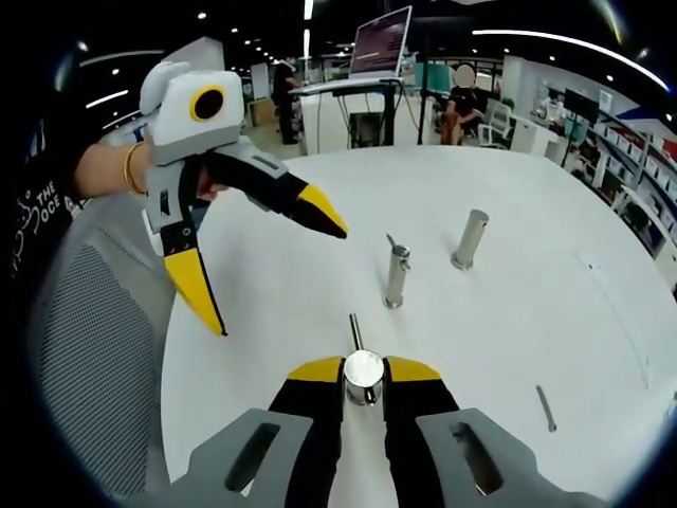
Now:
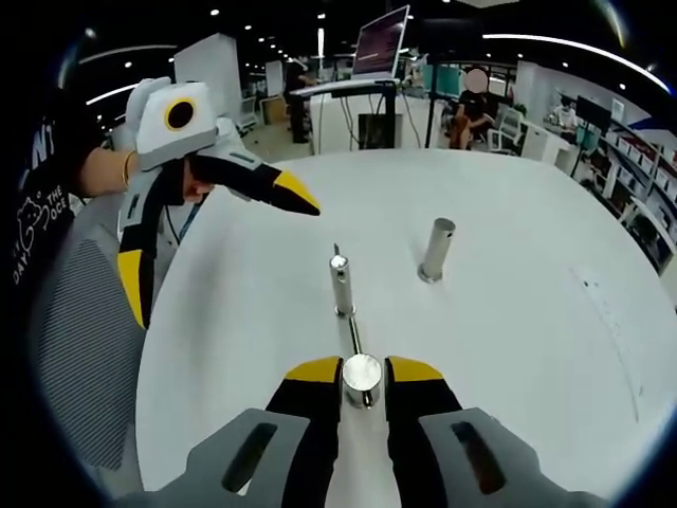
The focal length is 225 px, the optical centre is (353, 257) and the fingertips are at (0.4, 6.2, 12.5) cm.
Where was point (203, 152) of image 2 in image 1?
[224, 151]
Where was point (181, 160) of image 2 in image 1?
[201, 156]
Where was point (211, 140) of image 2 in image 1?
[235, 136]
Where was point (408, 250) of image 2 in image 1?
[437, 241]
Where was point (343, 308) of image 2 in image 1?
[392, 298]
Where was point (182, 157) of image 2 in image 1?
[203, 152]
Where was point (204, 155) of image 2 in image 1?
[225, 153]
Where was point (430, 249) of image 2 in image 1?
[464, 237]
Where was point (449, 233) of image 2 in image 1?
[484, 223]
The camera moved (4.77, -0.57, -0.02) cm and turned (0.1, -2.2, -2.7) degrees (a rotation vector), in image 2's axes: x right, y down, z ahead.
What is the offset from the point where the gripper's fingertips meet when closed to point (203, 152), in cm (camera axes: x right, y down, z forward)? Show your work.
In image 1: (224, 151)
Lens distortion: too large to triangulate
Depth by eye ≈ 14.9 cm
Right of the camera ≈ -13.2 cm
Down from the camera ≈ -9.2 cm
Offset = (right, down, depth) - fingertips = (-13.2, -9.2, 14.9) - (0.4, 6.2, 12.5) = (-13.6, -15.4, 2.4) cm
Would the fingertips close on that exact spot? no
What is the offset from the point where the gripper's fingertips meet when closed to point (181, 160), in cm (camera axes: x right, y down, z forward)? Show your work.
In image 1: (201, 156)
Lens distortion: too large to triangulate
Depth by eye ≈ 14.4 cm
Right of the camera ≈ -15.6 cm
Down from the camera ≈ -8.8 cm
Offset = (right, down, depth) - fingertips = (-15.6, -8.8, 14.4) - (0.4, 6.2, 12.5) = (-16.0, -15.0, 1.9) cm
Would the fingertips close on that exact spot? no
